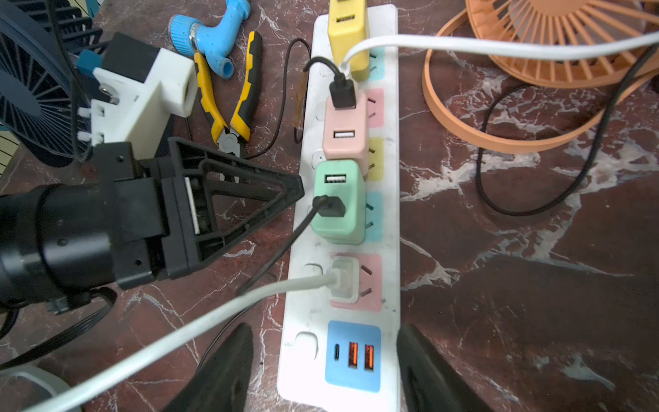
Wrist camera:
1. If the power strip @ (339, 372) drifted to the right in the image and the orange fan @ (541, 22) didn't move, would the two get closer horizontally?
yes
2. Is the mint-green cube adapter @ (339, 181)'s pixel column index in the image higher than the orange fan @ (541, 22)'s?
no
